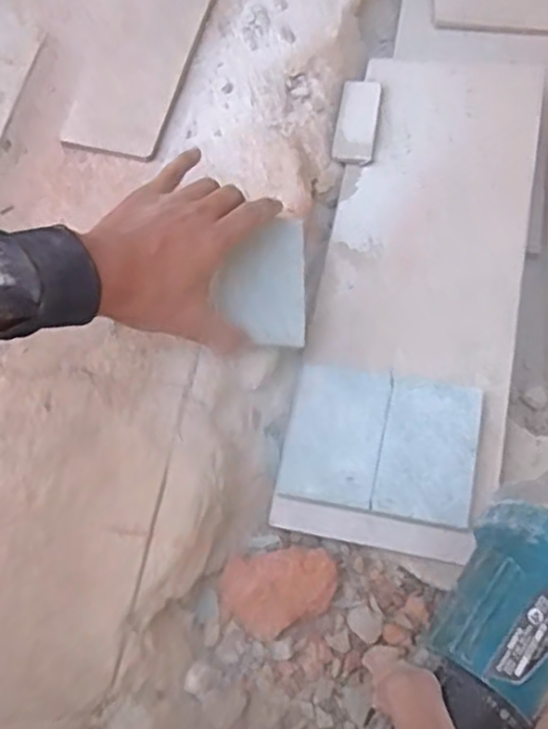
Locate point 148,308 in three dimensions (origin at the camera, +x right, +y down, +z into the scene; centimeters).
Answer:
(-7.7, -3.5, 44.6)

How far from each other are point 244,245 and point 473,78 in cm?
28.2

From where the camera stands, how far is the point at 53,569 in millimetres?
489

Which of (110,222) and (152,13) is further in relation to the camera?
(152,13)

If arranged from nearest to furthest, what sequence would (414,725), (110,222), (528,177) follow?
(414,725) → (110,222) → (528,177)

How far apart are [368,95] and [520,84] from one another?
0.434 feet

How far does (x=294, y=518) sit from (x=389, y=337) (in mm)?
157

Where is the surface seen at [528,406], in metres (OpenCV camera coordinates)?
(0.201, 0.032, 0.576)

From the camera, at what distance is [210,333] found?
0.48m

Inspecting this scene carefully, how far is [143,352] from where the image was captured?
1.754ft

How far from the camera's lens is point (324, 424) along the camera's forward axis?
21.32 inches

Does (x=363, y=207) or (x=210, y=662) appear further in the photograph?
(x=363, y=207)

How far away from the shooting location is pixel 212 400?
0.54 meters

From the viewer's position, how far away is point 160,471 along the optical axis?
1.662 ft

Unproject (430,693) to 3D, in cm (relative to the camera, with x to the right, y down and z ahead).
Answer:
(6.9, 14.3, 32.7)

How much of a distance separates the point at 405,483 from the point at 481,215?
23.1 cm

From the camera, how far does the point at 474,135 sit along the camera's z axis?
0.61 meters

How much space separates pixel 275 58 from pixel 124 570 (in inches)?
17.13

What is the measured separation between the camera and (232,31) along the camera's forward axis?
628 mm

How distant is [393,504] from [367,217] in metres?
0.24

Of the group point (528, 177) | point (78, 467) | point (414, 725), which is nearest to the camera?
point (414, 725)

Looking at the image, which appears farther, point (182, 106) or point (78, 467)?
point (182, 106)

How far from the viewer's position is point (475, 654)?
1.112 ft
